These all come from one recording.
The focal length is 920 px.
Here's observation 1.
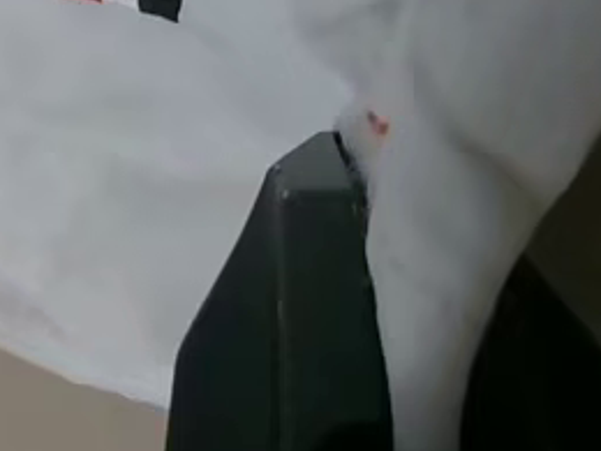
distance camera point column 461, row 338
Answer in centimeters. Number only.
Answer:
6.3
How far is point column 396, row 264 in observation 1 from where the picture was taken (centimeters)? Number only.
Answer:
6.5
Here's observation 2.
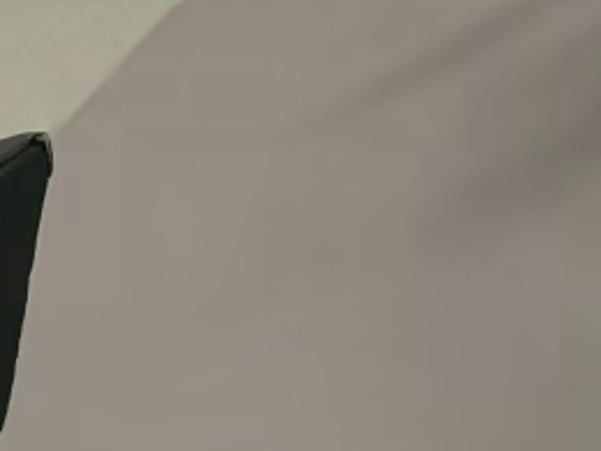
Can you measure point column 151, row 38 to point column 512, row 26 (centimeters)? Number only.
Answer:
18.5
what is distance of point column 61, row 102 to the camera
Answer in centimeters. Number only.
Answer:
43.9
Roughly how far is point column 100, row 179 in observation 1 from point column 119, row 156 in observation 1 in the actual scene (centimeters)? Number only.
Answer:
0.6
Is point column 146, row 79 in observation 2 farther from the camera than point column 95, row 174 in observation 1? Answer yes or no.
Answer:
Yes
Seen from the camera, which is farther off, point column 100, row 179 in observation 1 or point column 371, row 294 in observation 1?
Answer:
point column 100, row 179 in observation 1
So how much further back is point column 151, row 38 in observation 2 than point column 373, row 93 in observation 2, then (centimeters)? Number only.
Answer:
7.6
